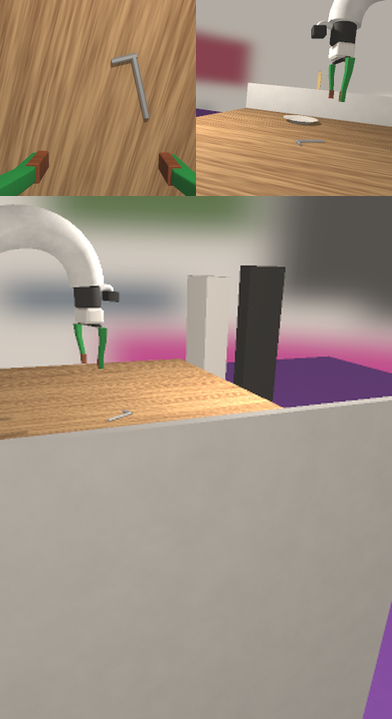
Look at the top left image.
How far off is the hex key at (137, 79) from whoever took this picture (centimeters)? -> 26.2
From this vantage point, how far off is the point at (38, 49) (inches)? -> 10.4
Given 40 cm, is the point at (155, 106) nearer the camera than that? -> yes
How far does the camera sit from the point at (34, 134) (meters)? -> 0.277
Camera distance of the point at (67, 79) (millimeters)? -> 269
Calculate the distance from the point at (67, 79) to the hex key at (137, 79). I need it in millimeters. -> 88
